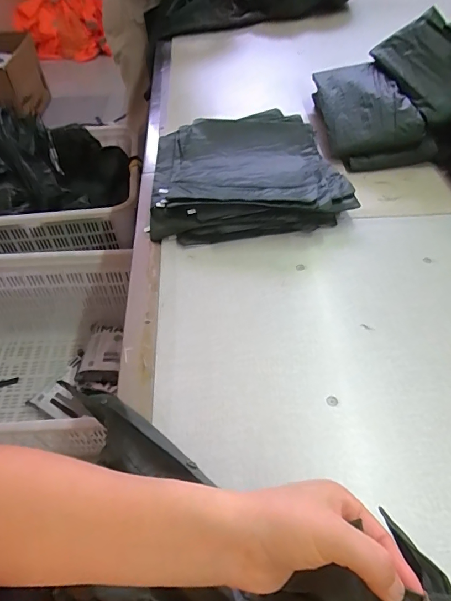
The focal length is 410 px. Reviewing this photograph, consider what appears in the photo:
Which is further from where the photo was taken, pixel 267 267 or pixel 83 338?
pixel 83 338

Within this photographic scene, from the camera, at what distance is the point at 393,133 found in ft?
2.784

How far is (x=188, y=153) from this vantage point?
0.872 metres

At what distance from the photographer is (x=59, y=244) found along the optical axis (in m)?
1.511

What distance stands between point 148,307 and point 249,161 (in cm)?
41.1

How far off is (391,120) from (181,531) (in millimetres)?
888

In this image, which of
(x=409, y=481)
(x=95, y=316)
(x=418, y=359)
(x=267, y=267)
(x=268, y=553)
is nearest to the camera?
(x=268, y=553)

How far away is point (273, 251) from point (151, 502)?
20.72 inches

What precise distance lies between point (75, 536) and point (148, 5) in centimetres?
167.3

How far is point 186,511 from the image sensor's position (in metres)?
0.241

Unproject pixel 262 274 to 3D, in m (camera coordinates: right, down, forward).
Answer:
(0.061, -0.043, 0.680)

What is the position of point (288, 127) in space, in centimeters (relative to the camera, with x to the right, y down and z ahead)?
(14.3, -39.3, 93.0)

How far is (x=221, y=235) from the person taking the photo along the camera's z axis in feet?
2.378

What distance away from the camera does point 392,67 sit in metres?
0.945

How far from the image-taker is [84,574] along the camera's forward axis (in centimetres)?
26.0

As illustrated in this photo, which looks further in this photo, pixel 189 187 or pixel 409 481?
pixel 189 187

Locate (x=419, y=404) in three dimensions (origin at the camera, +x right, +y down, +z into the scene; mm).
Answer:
(254, 136, 537)

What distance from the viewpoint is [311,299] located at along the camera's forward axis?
0.647 m

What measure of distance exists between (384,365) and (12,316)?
1275mm

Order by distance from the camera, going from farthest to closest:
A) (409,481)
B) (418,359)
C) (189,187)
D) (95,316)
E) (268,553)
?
(95,316)
(189,187)
(418,359)
(409,481)
(268,553)

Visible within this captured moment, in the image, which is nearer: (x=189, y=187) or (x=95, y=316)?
(x=189, y=187)

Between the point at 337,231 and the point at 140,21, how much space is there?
122.4 cm

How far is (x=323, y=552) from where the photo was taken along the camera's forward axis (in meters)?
0.226
